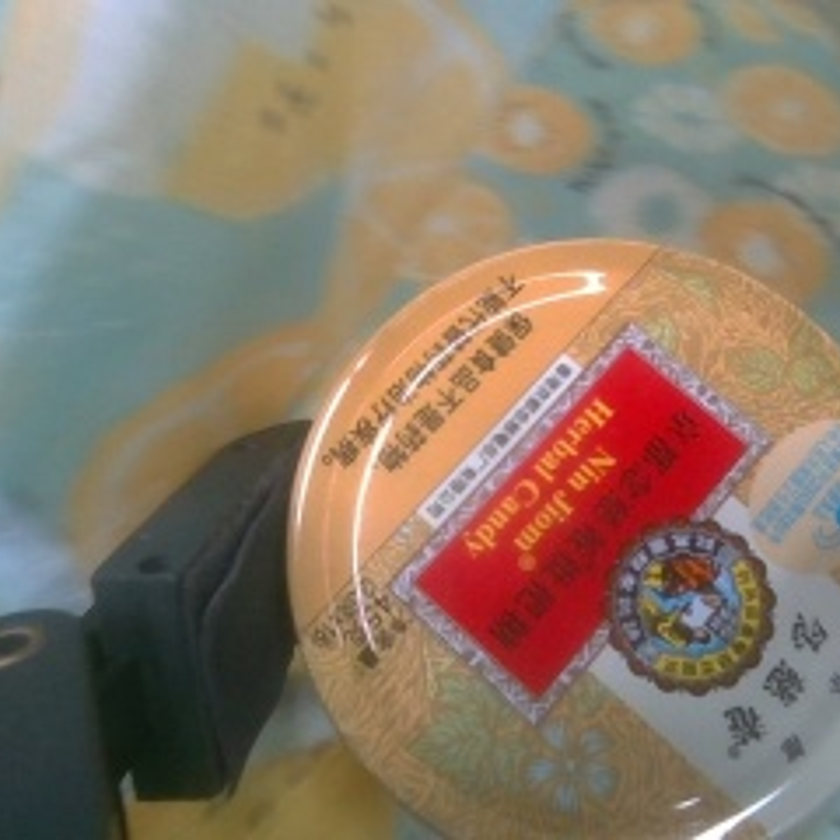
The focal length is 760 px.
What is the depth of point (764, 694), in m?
0.07
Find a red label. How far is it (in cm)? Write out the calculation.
Pixel: (638, 453)
Endpoints: (476, 640), (685, 396)
Span in pixels = √((685 − 476)² + (640 − 396)²) = 321 px
Actual span ≈ 3.1 cm
Depth = focal length × actual span / span in pixels = 760 × 3.1 / 321 = 7.3 cm
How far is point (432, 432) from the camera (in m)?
0.07
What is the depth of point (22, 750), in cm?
4.9
